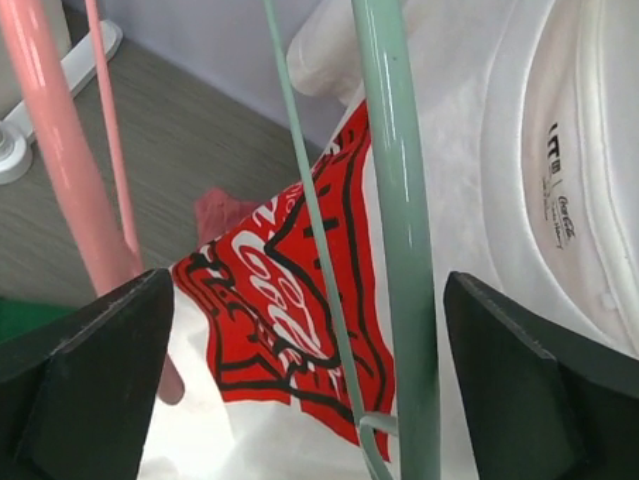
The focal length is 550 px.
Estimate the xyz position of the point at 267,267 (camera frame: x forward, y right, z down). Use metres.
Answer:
(0.361, -0.034, 0.018)

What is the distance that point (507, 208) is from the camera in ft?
0.692

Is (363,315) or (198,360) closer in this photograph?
(363,315)

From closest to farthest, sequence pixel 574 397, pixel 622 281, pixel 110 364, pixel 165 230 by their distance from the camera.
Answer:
pixel 574 397, pixel 110 364, pixel 622 281, pixel 165 230

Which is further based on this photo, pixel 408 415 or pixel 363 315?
pixel 363 315

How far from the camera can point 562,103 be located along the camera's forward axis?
20.9 cm

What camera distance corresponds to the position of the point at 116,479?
11.0cm

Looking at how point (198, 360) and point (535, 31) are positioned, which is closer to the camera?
point (535, 31)

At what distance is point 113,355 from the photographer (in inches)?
4.23

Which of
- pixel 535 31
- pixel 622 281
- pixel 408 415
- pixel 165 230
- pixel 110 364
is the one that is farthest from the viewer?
pixel 165 230

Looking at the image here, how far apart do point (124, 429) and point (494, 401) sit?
75 millimetres

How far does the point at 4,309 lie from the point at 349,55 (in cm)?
35.8

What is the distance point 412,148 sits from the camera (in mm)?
116

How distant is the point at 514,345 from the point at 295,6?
1.485ft

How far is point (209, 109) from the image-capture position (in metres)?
0.622

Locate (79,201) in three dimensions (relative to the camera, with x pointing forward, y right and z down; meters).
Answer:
(0.140, -0.061, -0.010)

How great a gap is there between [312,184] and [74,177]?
196mm

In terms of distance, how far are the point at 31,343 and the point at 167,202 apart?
1.629 ft

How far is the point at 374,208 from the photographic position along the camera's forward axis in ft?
0.907

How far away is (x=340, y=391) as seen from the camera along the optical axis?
0.342 m

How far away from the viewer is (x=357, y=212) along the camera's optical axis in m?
0.287

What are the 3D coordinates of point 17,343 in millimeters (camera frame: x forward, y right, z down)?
(94, -51, 18)

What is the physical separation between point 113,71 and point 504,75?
50.9 centimetres
